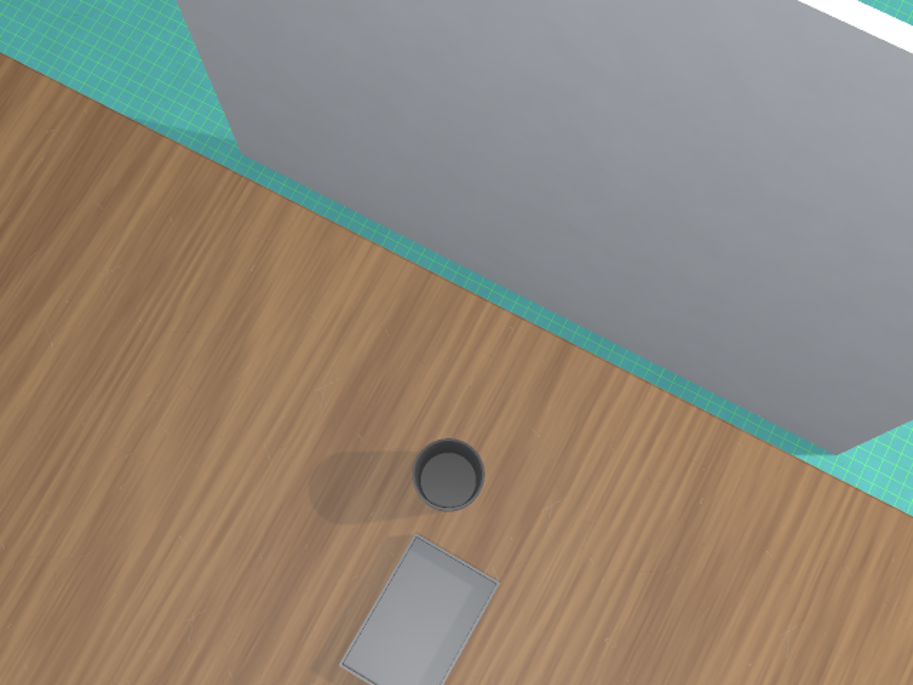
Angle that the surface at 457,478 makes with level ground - 0 deg
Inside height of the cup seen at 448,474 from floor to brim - 35mm
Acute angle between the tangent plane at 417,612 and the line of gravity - 90 deg
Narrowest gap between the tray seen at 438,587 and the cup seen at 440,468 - 23mm
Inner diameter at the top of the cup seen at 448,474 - 50mm
